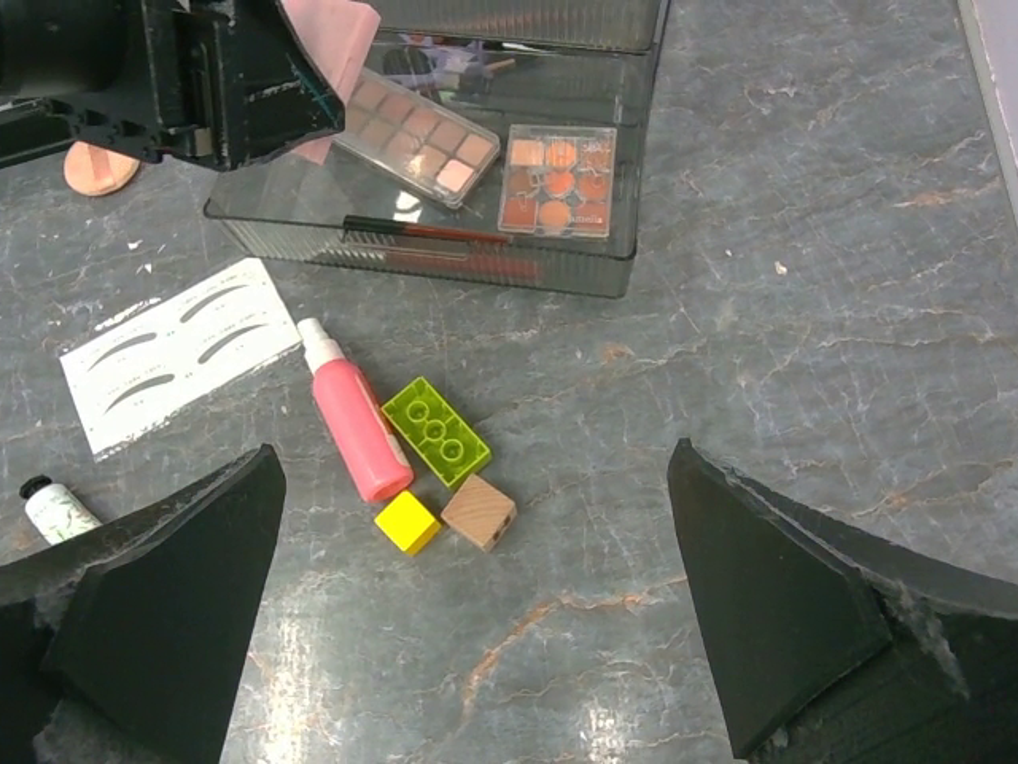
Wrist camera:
In this shot, the vertical image direction of the brown-pink eyeshadow palette at (436, 150) with respect to the pink tube is up.
In this shot, the vertical image direction of the green brick at (444, 441) with respect to the brown-pink eyeshadow palette at (436, 150) is down.
In this photo, the way the orange palette at (562, 158) must go, left or right, to reach the pink tube is left.
The answer for where the pink tube is vertically in the image relative to the orange palette at (562, 158) is down.
The answer for where the brown-pink eyeshadow palette at (436, 150) is vertically in the image relative to the wooden block at (477, 516) is up.
